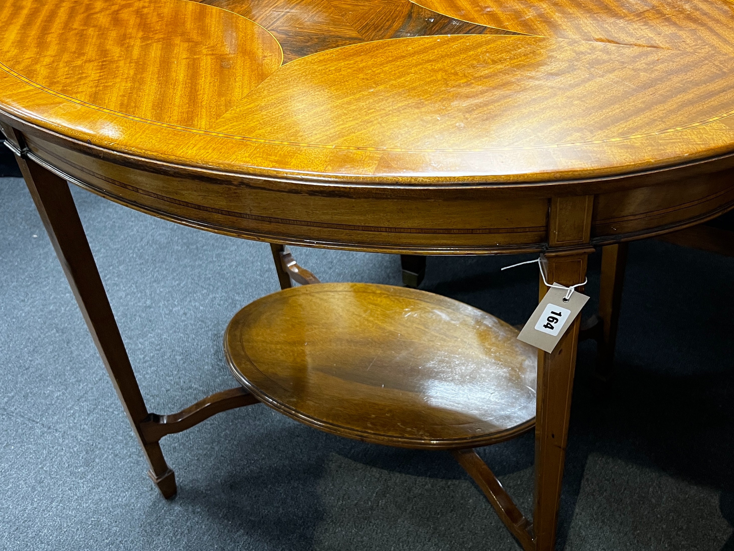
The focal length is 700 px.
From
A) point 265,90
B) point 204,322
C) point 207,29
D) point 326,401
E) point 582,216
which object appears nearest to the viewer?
point 582,216

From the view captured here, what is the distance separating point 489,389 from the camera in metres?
1.13

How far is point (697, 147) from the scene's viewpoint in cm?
60

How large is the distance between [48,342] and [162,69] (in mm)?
968

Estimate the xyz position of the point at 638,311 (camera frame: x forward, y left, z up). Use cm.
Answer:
(153, -61, -8)

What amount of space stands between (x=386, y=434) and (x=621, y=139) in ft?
1.97

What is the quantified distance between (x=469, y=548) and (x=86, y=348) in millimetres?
920

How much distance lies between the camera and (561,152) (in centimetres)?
61

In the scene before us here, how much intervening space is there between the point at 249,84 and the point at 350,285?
0.70 m

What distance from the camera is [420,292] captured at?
1365 millimetres

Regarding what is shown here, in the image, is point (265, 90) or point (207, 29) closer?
point (265, 90)

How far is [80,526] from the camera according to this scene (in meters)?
1.20

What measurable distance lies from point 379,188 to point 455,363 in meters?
0.65

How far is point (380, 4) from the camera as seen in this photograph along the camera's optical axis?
976 millimetres

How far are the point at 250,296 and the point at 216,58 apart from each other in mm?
913

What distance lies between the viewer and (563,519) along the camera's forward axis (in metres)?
1.13

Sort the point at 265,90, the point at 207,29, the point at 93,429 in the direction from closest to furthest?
the point at 265,90 < the point at 207,29 < the point at 93,429

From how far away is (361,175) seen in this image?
60 centimetres

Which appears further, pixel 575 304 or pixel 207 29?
pixel 207 29

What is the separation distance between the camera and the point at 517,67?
0.77 metres

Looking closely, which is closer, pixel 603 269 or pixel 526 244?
pixel 526 244

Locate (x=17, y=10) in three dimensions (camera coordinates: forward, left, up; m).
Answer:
(1.01, 0.49, 0.38)

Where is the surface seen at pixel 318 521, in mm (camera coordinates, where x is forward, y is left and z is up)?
(1169, 77, -399)
